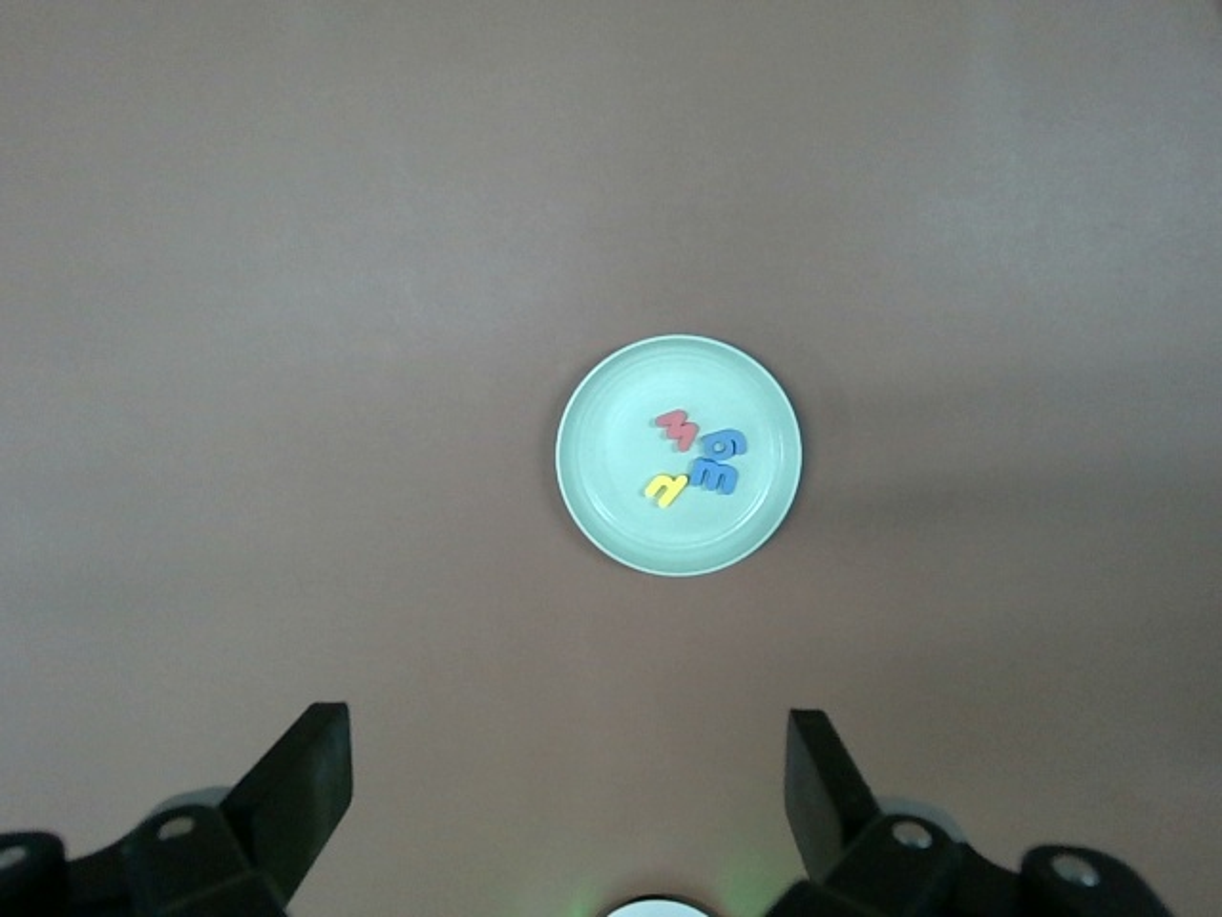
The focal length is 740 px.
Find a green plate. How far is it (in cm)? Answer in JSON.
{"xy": [619, 459], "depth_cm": 62.8}
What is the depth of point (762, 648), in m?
0.661
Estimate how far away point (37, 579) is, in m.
0.678
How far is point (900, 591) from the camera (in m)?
0.645
